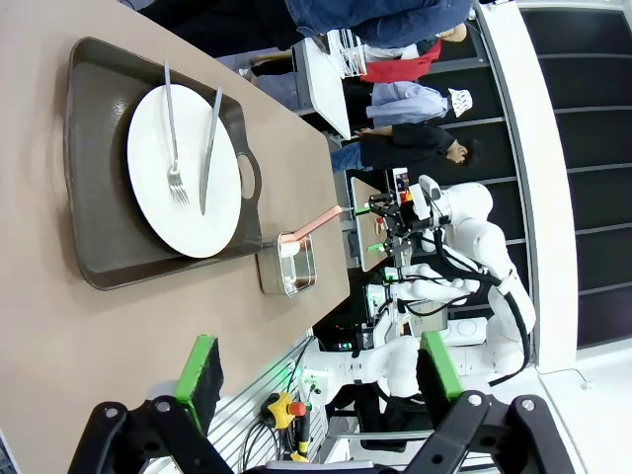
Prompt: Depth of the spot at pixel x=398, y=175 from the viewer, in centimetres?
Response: 418.2 cm.

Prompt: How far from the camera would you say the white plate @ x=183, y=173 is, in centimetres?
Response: 48.4 cm.

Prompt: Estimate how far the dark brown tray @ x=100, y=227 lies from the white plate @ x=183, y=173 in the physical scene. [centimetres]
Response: 16.7 cm.

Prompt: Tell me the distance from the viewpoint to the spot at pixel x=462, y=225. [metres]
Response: 0.806 m.

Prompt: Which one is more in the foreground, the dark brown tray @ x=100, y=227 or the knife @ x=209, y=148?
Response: The dark brown tray.

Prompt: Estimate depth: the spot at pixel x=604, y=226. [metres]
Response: 3.681 m.

